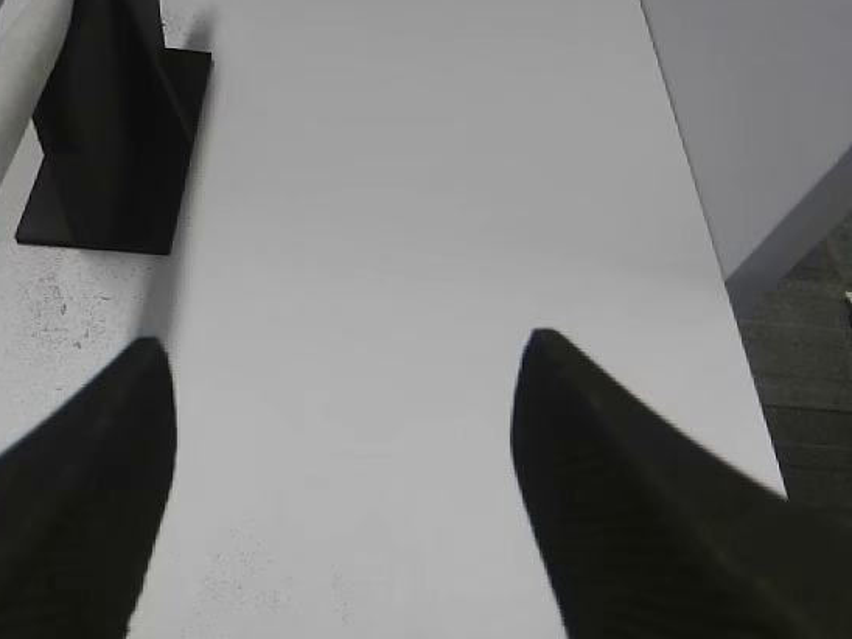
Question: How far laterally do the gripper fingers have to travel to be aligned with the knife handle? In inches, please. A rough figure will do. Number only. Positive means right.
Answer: -4

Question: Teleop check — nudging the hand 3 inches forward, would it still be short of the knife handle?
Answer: Yes.

